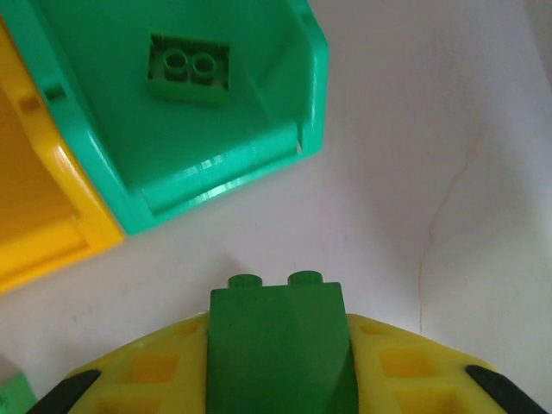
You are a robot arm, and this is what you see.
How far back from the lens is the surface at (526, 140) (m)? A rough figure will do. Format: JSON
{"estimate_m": 0.29}

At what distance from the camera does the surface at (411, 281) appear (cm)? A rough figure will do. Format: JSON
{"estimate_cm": 25}

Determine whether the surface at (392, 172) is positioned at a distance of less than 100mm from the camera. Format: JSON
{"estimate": false}

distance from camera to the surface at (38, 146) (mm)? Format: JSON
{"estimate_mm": 123}

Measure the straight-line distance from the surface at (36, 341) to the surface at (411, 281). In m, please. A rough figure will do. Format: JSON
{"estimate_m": 0.24}

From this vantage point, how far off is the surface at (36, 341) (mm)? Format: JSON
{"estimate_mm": 183}

